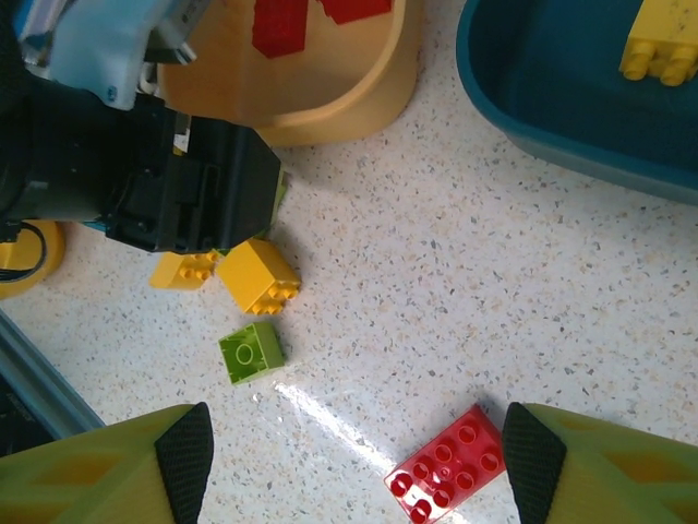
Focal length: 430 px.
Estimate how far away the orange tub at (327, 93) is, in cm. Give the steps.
True size: about 15.9 cm
Edges: (159, 73), (417, 73)
Apparent size = 417 - 159 = 258 px
Depth = focal length * true size / apparent size = 430 * 15.9 / 258 = 26.5 cm
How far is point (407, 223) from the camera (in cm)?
25.9
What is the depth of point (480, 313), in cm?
23.7
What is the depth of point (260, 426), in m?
0.291
